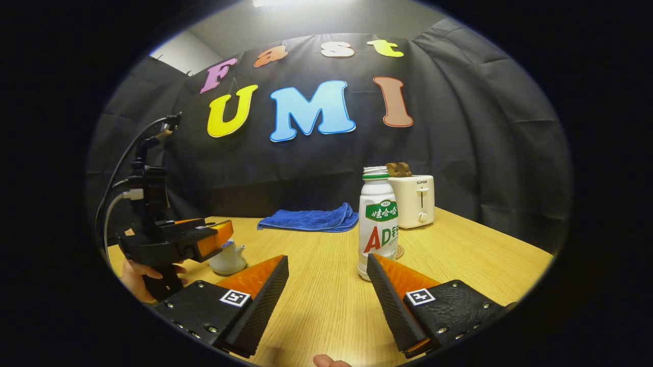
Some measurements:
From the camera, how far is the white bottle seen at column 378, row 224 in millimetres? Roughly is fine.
~168 mm.
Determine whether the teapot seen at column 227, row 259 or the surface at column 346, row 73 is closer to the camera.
The teapot seen at column 227, row 259.
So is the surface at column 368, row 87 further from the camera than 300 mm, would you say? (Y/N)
Y.
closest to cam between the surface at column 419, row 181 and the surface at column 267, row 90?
The surface at column 419, row 181.
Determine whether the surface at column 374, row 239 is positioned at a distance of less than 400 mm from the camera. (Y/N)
Y.
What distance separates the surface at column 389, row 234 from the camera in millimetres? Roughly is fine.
~170 mm.
